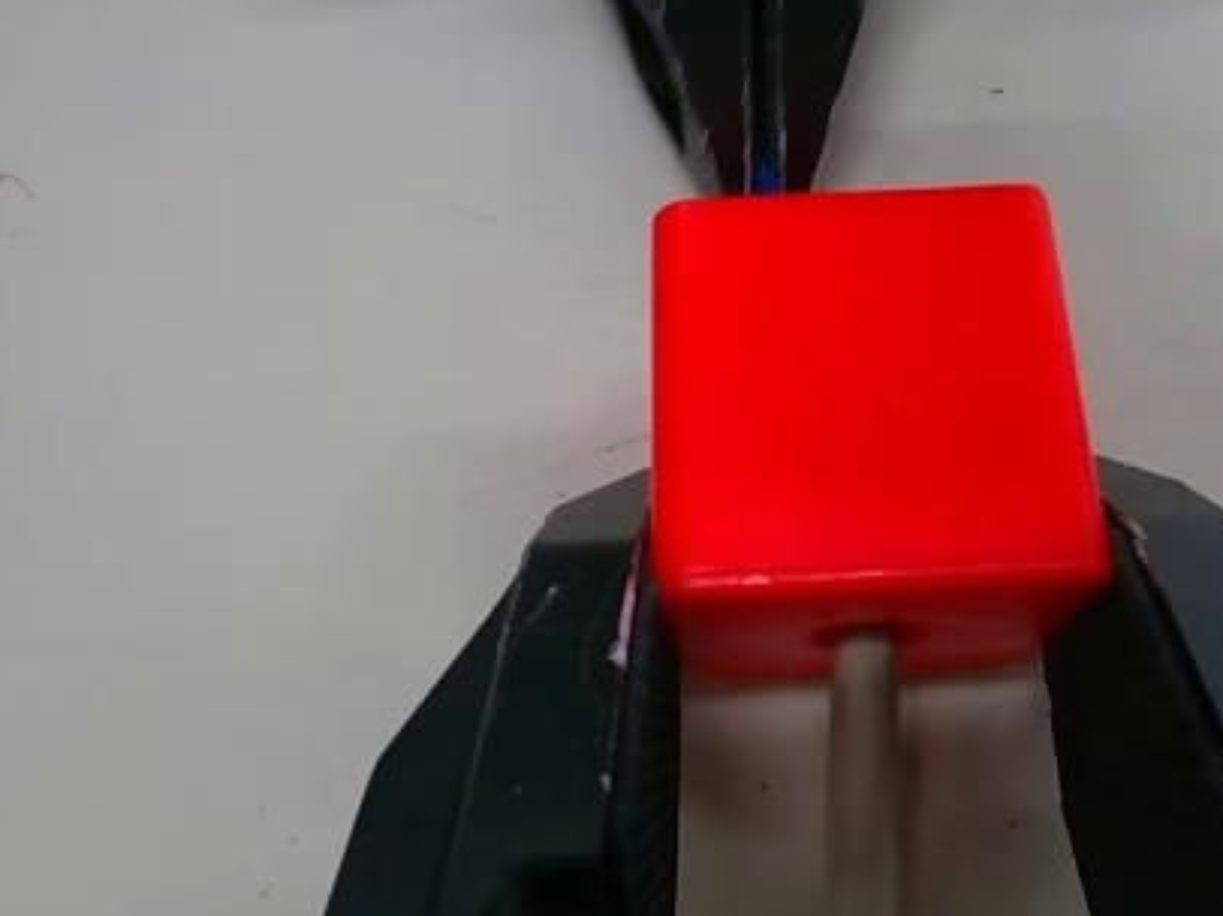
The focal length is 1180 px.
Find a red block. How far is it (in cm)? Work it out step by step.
Position in the image: (869, 426)
Edges: (866, 195), (885, 628)
Size in the image = √((885 − 866)² + (628 − 195)²) = 433 px
Real size ≈ 3.0 cm
Distance from the camera = focal length × real size / size in the image = 1180 × 3.0 / 433 = 8.2 cm
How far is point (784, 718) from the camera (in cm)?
9.4
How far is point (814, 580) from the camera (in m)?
0.073
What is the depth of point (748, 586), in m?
0.074
